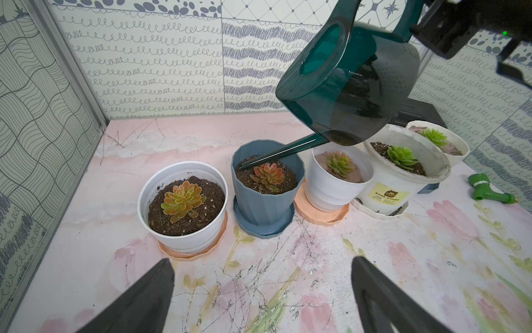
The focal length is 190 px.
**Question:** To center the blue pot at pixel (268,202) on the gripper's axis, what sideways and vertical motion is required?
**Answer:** Move 0.4 in to the right and 4.1 in down.

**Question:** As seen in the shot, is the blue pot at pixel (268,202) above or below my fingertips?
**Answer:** In the shot, the blue pot at pixel (268,202) is above the fingertips.

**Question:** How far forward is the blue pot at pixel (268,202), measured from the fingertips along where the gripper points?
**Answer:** 7.2 in or so.

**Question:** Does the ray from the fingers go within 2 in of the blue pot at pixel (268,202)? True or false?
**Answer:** False.

